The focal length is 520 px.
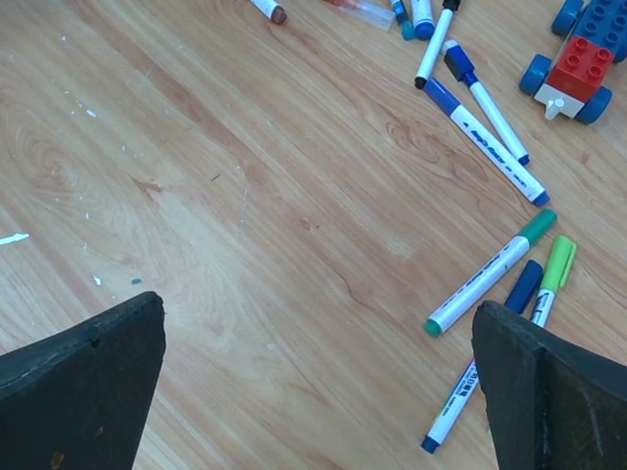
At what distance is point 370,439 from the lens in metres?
0.31

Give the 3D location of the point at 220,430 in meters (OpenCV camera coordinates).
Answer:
(-0.056, 0.119, 0.315)

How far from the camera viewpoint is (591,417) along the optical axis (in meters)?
0.08

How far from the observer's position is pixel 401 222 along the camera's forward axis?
357 mm

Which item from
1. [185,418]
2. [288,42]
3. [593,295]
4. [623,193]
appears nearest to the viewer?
[185,418]

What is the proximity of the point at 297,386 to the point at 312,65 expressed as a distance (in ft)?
0.77

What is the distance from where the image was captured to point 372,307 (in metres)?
0.34

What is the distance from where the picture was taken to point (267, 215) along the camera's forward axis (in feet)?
1.18

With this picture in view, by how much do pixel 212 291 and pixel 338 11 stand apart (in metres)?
0.24

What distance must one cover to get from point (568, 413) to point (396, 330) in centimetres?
25.1

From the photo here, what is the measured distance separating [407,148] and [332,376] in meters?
0.17

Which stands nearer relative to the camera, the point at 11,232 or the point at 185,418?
the point at 185,418

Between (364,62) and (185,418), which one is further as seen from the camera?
(364,62)

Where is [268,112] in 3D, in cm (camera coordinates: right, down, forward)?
(-3.2, -8.9, 38.3)

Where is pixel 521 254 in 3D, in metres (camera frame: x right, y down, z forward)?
(0.140, 0.013, 0.342)

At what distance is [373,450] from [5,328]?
0.801 feet

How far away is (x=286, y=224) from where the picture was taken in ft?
1.17

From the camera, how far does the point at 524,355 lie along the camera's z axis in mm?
104

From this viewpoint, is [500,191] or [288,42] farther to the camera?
[288,42]

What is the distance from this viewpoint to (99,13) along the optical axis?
1.347 ft

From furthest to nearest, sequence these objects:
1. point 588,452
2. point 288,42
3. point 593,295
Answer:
point 288,42 > point 593,295 > point 588,452

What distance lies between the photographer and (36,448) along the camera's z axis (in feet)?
0.29

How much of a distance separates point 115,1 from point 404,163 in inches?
10.23
